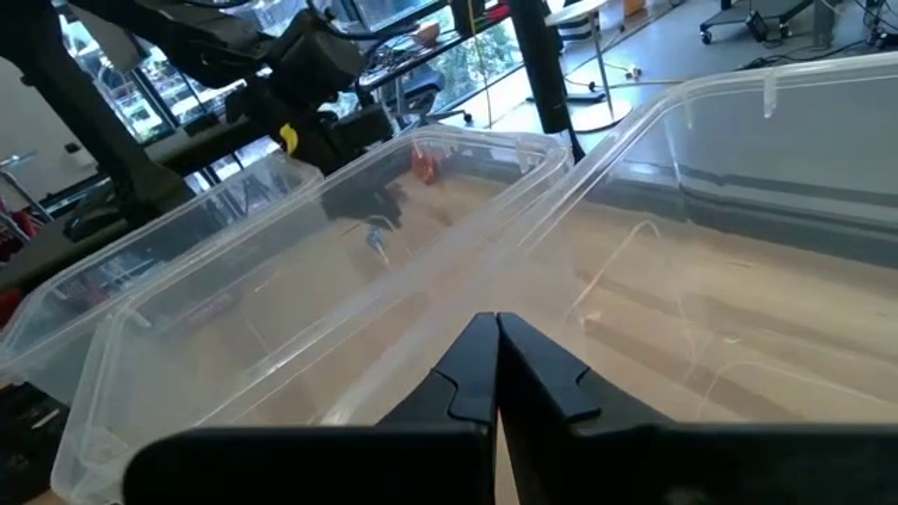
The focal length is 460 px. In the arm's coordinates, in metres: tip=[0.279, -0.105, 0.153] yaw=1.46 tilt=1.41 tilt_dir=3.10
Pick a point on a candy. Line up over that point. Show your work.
Candy: pixel (375, 241)
Going straight down, the gripper lands: below the image
Offset right in the image: about -0.114 m
Offset up in the image: about 0.241 m
Image right, in the arm's axes = (cos(yaw), sin(yaw)) = (cos(1.46), sin(1.46)) = (0.111, 0.994)
Image up, in the arm's axes = (-sin(yaw), cos(yaw)) = (-0.994, 0.111)
Move = offset right * image right + offset up * image up = -0.114 * (0.111, 0.994) + 0.241 * (-0.994, 0.111) = (-0.252, -0.087) m
Target = tip + move = (0.279, -0.105) + (-0.252, -0.087) = (0.027, -0.192) m
Length of the move = sqrt((-0.252)^2 + (-0.087)^2) = 0.267 m
Lined up to begin with (within 0.02 m)? 0.267 >= 0.02, so no
